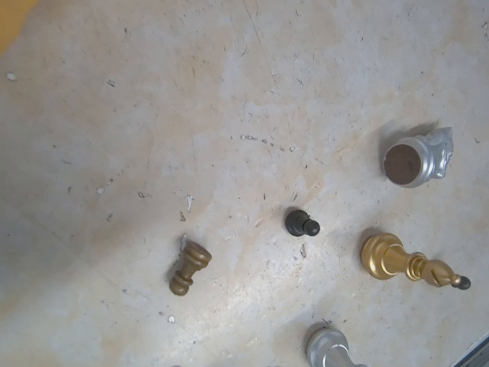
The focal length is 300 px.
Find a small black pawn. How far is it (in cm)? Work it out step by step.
Pixel: (302, 225)
Opposite edges: (288, 214), (313, 236)
Size in the image = √((313 - 288)² + (236 - 214)²) = 33 px
True size ≈ 2.0 cm
Distance = focal length · true size / size in the image = 300 · 2.0 / 33 = 18.2 cm
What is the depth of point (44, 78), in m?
0.147
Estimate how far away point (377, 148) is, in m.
0.197
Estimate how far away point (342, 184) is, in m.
0.193
